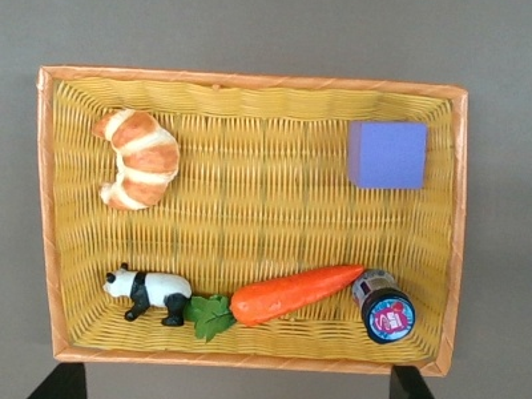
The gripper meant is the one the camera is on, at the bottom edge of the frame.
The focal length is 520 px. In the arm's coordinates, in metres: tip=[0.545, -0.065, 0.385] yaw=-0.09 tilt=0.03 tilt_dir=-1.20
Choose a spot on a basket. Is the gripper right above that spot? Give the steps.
Basket: at (261, 202)
Spot straight below the gripper: (256, 219)
Gap right in the picture ≈ 0.005 m
Gap up in the picture ≈ 0.018 m
Picture right, in the arm's axes = (cos(yaw), sin(yaw)) = (cos(-0.09), sin(-0.09)) = (0.996, -0.090)
Picture up, in the arm's axes = (-sin(yaw), cos(yaw)) = (0.090, 0.996)
Move = gap right * picture right + gap up * picture up = 0.005 * (0.996, -0.090) + 0.018 * (0.090, 0.996) = (0.007, 0.017) m
Goal = tip + move = (0.545, -0.065) + (0.007, 0.017) = (0.552, -0.048) m
Length of the move = sqrt(0.007^2 + 0.017^2) = 0.018 m
Lined up (within 0.02 m)? 0.018 < 0.02, so yes
